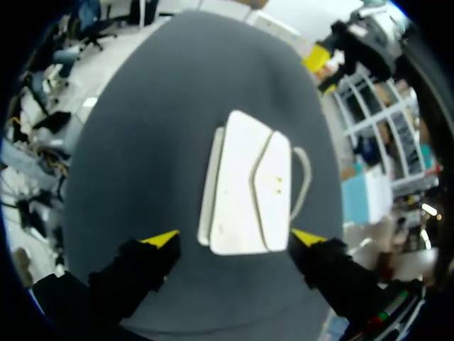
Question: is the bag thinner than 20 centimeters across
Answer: yes

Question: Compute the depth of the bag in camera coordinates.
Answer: about 19.7 centimeters

